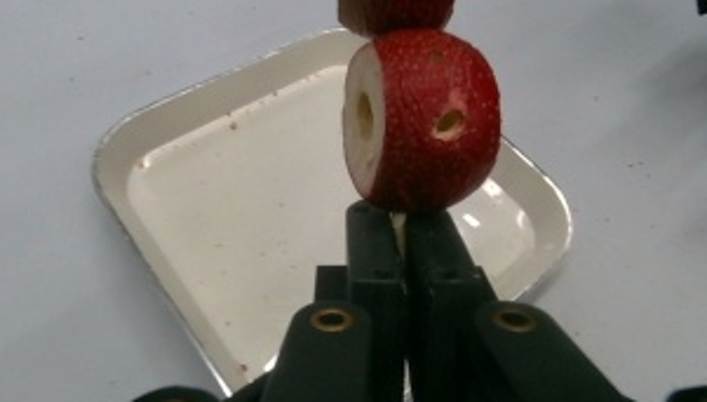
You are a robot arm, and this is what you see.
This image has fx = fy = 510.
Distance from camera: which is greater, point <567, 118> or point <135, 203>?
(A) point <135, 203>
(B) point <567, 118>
(B)
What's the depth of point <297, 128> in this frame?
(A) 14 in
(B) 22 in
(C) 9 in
(C)
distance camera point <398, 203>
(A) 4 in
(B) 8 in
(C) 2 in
(A)
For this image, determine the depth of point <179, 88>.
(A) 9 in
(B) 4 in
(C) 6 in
(A)
